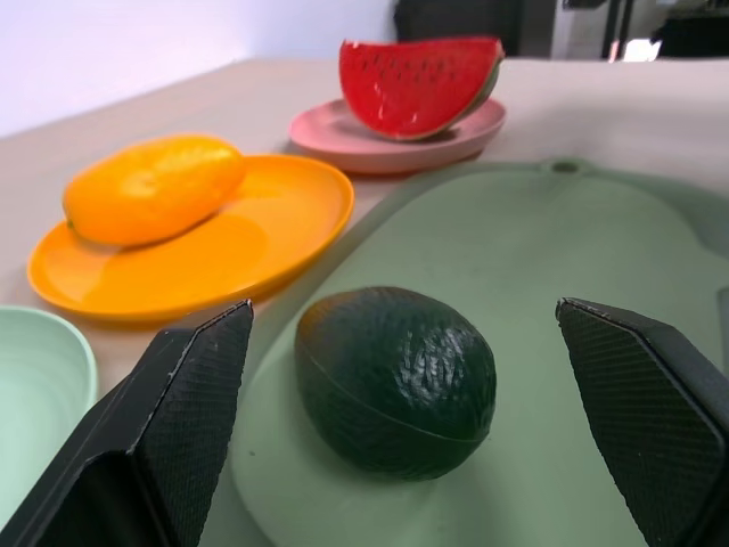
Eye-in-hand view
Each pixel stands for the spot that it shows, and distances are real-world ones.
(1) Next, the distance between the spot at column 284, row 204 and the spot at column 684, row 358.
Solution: It's about 27.9cm.
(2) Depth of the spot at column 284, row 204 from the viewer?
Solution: I'd say 31.9cm.
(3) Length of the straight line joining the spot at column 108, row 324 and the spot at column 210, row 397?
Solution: I'd say 18.5cm.
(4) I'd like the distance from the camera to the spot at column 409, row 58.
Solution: The spot at column 409, row 58 sits about 39.4cm away.
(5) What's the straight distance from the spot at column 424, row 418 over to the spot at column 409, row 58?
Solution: That's roughly 35.9cm.
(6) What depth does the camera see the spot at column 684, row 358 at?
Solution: Close to 6.8cm.
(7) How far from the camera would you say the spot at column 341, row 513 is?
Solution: 13.8cm or so.
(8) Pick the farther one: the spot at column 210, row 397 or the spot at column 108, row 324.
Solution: the spot at column 108, row 324
